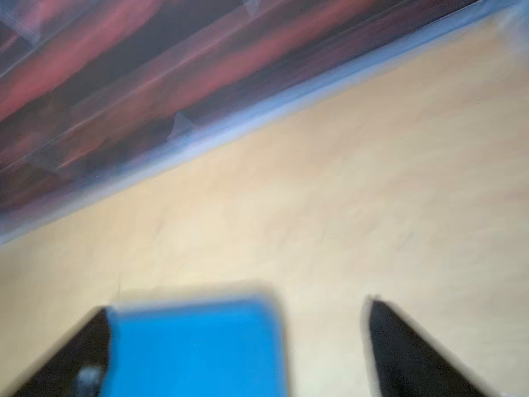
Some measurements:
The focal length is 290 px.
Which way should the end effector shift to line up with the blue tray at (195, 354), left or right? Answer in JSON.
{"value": "left"}
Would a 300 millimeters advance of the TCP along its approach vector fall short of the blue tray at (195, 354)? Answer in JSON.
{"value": false}
